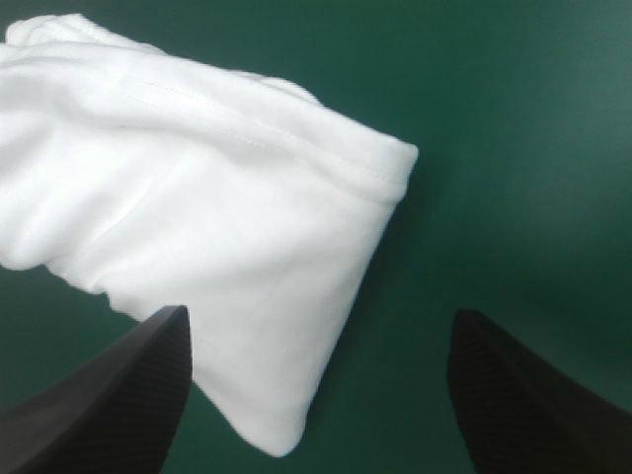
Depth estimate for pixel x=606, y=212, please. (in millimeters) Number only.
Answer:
137
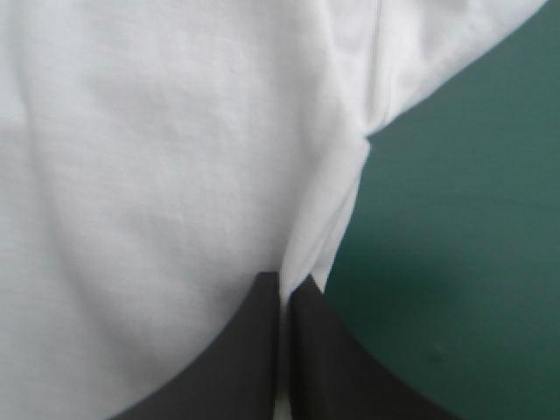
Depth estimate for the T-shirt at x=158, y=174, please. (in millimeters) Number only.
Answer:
114
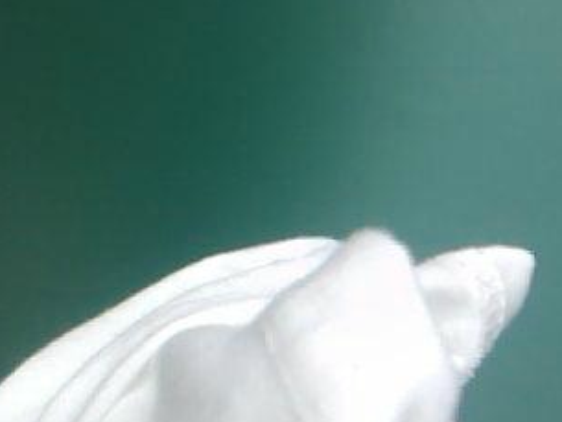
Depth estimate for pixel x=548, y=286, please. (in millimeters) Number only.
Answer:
496
